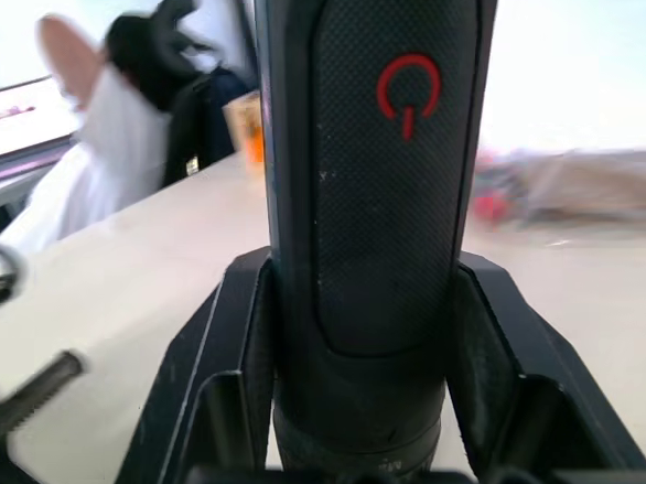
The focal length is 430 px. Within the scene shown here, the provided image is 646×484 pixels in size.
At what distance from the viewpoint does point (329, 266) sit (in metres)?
0.070

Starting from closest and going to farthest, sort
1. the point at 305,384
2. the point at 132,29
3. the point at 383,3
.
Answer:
the point at 383,3, the point at 305,384, the point at 132,29

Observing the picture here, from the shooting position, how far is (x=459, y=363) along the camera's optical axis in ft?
0.253

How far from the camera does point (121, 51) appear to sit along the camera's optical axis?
2.771 feet

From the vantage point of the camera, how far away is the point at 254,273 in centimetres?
7.7

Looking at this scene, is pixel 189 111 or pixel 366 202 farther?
pixel 189 111

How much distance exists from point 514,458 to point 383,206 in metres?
0.042

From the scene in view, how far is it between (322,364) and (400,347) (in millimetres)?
14

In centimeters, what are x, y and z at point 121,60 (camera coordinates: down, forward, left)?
(-36.0, 84.7, 39.9)

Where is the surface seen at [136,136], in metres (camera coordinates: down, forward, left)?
(-0.213, 0.866, 0.377)

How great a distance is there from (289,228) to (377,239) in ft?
0.047

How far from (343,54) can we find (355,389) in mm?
57

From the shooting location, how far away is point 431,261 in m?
0.073

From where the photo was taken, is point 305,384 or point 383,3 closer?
point 383,3

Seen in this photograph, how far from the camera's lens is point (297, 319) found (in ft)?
0.249

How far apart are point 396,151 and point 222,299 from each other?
0.118 feet

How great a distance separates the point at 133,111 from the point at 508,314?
36.51 inches

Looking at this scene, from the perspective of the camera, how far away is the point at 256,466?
0.064m

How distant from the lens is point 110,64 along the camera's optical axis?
837mm

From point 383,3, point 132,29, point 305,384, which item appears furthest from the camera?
point 132,29

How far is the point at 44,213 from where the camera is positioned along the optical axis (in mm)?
859

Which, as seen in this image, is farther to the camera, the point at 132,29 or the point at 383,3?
the point at 132,29

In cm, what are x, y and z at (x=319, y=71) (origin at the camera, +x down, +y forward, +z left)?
(-2.4, 6.0, 0.0)
